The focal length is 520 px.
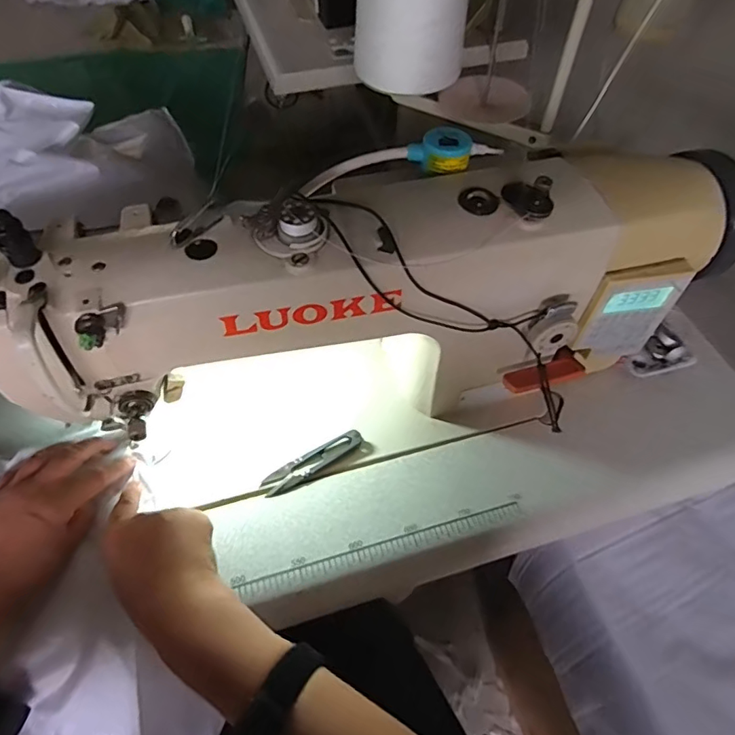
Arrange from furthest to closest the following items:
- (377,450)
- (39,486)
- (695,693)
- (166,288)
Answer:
(695,693) > (377,450) > (39,486) > (166,288)

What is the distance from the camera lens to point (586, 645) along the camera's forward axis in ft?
2.092

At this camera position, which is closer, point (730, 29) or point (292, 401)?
point (292, 401)

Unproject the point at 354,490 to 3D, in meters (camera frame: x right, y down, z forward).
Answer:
(-0.012, 0.114, 0.480)

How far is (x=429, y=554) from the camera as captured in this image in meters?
0.459

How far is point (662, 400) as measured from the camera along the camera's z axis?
0.563 meters

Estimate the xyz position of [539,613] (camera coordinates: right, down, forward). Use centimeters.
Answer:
(24.1, 34.2, 72.3)

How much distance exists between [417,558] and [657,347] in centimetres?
37.4

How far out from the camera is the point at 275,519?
464 millimetres

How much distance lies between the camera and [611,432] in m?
0.541

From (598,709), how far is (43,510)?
0.663 meters

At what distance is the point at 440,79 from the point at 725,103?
44.4 centimetres

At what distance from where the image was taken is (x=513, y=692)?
1.032 m

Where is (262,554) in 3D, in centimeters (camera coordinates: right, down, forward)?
(-9.0, 16.0, 44.6)

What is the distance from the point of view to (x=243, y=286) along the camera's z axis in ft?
1.111

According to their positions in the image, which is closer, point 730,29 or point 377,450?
point 377,450

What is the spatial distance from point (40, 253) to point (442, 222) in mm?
271

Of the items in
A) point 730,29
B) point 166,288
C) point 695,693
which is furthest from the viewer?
point 730,29

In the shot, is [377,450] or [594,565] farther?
[594,565]

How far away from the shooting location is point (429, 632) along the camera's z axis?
1120mm

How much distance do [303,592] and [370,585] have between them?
6.1 cm

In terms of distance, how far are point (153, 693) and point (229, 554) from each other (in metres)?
0.112

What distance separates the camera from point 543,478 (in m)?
0.500
